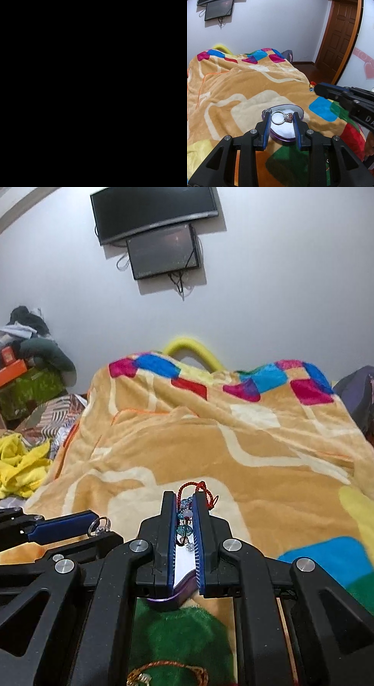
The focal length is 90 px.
Distance of the pink stone seen at (290, 118) from the lens?
[A] 3 inches
[B] 5 inches
-> [B] 5 inches
how far between the orange patchwork blanket seen at (241, 86) and the open purple heart-shaped box seen at (286, 135)
[A] 5 inches
[B] 2 inches
[C] 8 inches
[D] 3 inches
-> [C] 8 inches
Which of the orange patchwork blanket seen at (241, 86) and pixel (267, 57) is the camera farther from?
[A] the orange patchwork blanket seen at (241, 86)
[B] pixel (267, 57)
-> [B] pixel (267, 57)
For this image, is the camera closer to pixel (216, 82) or not, when compared with the open purple heart-shaped box seen at (286, 135)?
[A] Yes
[B] No
-> [B] No
Measure the wooden door seen at (339, 36) to the pink stone seen at (290, 118), straight line.
[A] 78 inches
[B] 157 inches
-> [A] 78 inches
Which object, the wooden door seen at (339, 36) or pixel (323, 99), has more distance to the camera?
[A] pixel (323, 99)
[B] the wooden door seen at (339, 36)
-> [B] the wooden door seen at (339, 36)
Which is closest to the camera between pixel (323, 99) and pixel (262, 110)?
[A] pixel (262, 110)
[B] pixel (323, 99)
-> [A] pixel (262, 110)
Distance from camera: which is greater, pixel (254, 120) or pixel (237, 29)?
[A] pixel (254, 120)
[B] pixel (237, 29)
-> [B] pixel (237, 29)
